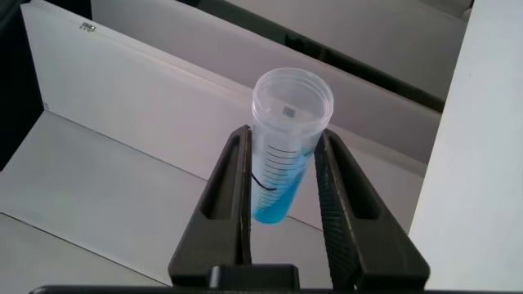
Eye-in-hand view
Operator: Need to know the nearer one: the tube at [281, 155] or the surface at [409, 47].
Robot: The tube at [281, 155]
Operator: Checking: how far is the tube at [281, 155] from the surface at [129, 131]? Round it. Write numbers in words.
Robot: One hundred three centimetres
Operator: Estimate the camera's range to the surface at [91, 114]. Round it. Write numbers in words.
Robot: One hundred two centimetres
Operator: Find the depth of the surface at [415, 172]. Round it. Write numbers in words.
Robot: Eighty-one centimetres
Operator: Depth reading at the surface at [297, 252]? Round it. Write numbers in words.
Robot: One hundred one centimetres
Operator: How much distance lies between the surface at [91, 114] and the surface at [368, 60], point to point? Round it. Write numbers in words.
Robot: One hundred thirty-one centimetres
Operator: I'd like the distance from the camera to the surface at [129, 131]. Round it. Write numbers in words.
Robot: One hundred two centimetres
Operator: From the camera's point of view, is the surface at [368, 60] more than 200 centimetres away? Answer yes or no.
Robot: No
